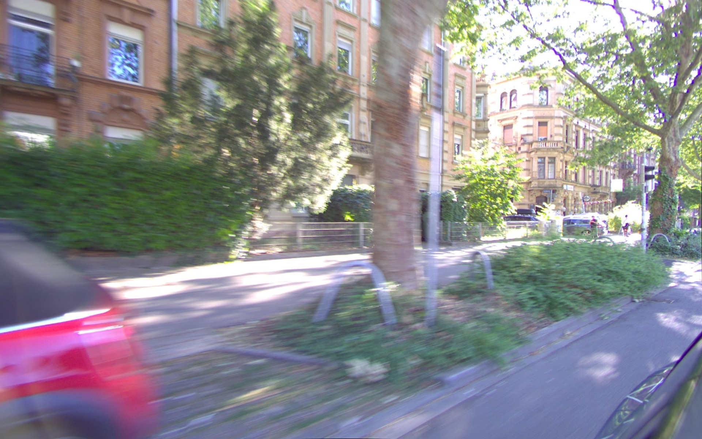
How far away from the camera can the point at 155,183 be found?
813 centimetres

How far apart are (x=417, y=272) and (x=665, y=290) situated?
5086mm

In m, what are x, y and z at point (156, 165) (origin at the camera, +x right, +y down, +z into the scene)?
(-4.22, -1.05, 8.05)

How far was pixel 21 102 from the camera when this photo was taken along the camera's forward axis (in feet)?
37.6

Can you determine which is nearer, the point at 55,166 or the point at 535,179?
the point at 55,166

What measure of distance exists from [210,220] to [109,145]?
260 cm

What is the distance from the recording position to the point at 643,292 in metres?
7.09

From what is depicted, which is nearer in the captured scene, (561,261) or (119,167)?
(561,261)

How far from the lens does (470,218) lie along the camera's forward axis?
18577 mm

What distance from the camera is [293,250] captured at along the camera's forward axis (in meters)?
10.8

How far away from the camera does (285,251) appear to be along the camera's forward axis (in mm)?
10615

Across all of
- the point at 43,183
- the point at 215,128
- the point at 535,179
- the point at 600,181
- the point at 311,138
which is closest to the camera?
the point at 43,183

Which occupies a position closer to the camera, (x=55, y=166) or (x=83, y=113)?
(x=55, y=166)

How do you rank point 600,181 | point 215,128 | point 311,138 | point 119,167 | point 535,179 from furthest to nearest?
point 600,181 > point 535,179 > point 311,138 > point 215,128 > point 119,167

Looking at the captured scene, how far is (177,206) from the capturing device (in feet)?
27.3

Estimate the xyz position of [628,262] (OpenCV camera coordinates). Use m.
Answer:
(5.33, 0.85, 6.86)

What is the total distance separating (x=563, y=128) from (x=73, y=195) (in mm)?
42333

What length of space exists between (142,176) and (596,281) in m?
9.02

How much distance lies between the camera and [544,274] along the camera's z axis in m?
5.64

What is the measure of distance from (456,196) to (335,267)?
9633 mm

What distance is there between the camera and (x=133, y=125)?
1360 cm

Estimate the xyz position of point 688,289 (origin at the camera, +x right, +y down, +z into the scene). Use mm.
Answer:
(7220, 1516, 7654)

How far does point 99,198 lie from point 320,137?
232 inches
